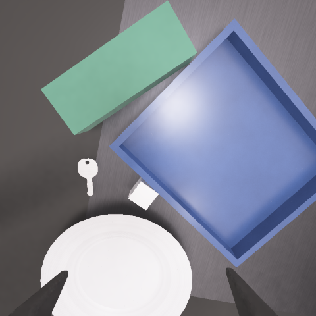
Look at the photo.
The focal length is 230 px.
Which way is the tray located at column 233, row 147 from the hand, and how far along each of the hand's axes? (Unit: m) right by 0.079 m, up by 0.043 m and forward by 0.124 m
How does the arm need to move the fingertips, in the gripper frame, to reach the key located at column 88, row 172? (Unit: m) left by 0.066 m, up by 0.020 m and forward by 0.116 m
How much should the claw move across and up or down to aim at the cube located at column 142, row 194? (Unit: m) left by 0.011 m and up by 0.002 m
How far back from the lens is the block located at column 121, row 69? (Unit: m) 0.175 m
